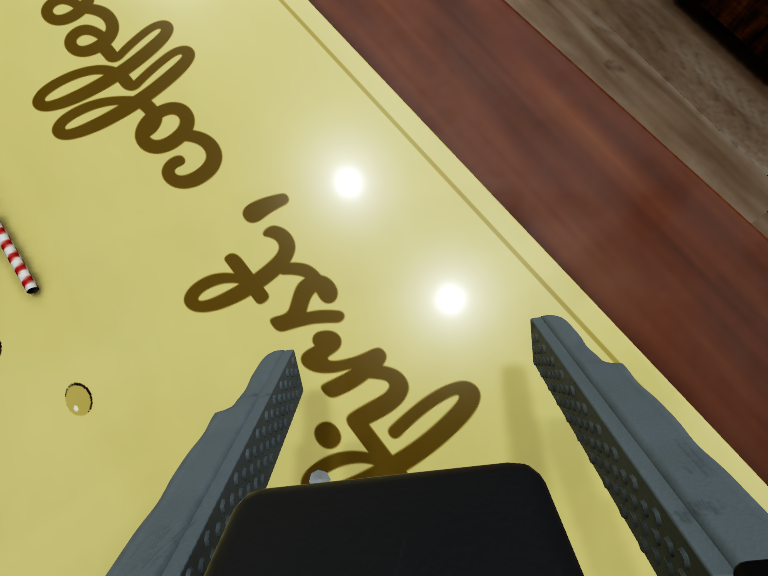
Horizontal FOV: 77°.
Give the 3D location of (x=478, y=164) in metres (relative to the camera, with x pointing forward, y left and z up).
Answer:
(0.255, -0.050, 0.066)

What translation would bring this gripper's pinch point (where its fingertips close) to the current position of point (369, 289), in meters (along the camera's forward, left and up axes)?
(0.077, 0.017, 0.023)

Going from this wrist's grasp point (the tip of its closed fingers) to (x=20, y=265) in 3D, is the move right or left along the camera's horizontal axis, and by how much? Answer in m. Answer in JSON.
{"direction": "left", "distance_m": 0.209}

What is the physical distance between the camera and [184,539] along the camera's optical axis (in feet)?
0.291

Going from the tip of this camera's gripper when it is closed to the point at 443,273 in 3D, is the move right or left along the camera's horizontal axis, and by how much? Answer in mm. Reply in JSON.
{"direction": "right", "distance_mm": 20}

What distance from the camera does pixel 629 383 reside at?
4.48 inches

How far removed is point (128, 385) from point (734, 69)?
58.33 inches

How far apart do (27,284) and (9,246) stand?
0.087ft

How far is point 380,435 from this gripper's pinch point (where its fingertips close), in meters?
0.080

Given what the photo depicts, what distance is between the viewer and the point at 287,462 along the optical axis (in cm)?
23.2

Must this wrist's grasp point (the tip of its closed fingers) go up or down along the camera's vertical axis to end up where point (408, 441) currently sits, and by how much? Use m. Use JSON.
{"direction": "down", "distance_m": 0.050}

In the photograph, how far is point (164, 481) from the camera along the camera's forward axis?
237 mm

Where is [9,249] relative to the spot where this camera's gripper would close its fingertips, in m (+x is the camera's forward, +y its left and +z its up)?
(0.098, 0.217, 0.045)

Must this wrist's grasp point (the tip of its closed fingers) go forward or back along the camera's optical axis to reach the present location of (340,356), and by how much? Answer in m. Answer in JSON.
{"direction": "forward", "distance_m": 0.073}

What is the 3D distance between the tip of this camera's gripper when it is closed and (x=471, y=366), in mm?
74

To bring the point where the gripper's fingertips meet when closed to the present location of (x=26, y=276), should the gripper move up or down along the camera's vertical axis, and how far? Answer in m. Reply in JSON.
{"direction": "up", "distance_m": 0.030}

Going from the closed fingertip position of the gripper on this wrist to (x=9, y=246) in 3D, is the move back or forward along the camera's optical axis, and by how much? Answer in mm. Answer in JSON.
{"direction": "forward", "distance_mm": 98}

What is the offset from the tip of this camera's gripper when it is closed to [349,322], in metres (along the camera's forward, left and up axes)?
(0.075, 0.028, 0.006)

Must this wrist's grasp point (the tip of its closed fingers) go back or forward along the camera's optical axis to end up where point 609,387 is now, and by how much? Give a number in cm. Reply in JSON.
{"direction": "back", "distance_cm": 5.4}
